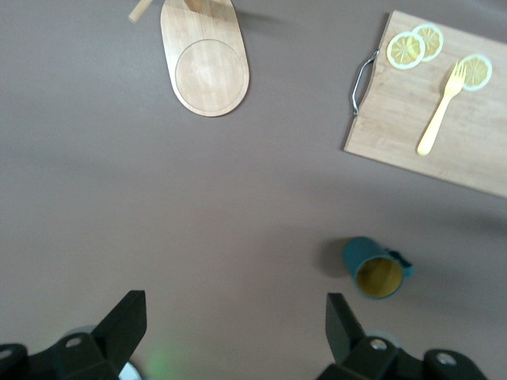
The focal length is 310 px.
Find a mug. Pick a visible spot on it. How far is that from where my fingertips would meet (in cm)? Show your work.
Where the fingertips would meet: at (236, 309), depth ~ 16.4 cm
Mug: at (379, 269), depth ~ 57.4 cm
Forward = object depth - fingertip depth = 57.4 - 16.4 = 41.0 cm
Right of the fingertips ~ 24.2 cm
Down from the fingertips ~ 8.1 cm
Distance = sqrt(forward**2 + right**2 + down**2) = sqrt(41.0**2 + 24.2**2 + 8.1**2) = 48.3 cm
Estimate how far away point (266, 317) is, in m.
0.639
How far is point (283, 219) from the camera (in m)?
0.593
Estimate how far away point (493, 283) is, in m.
0.613
